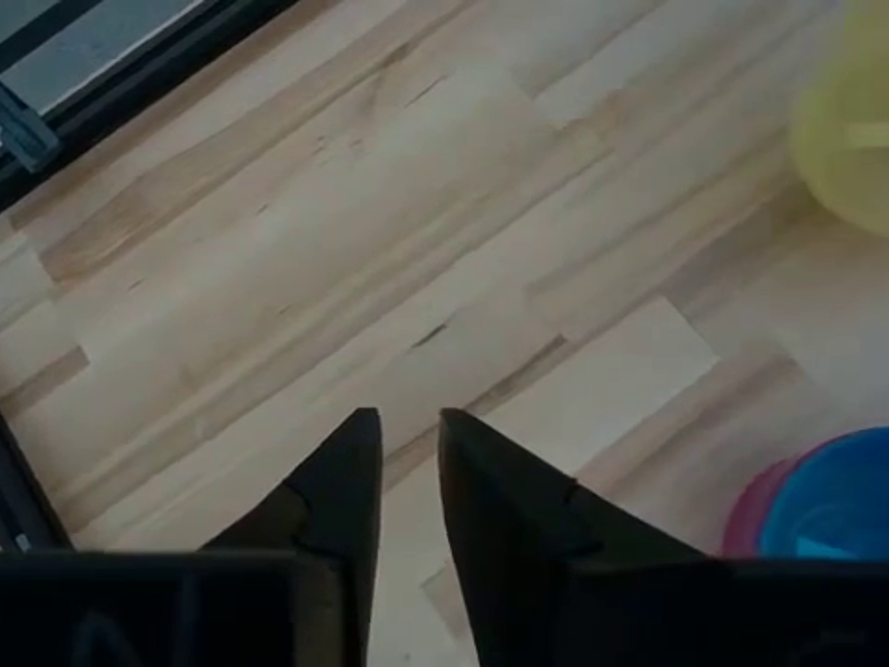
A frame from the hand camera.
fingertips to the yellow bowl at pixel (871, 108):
225 millimetres to the right, 62 millimetres up and 198 millimetres forward
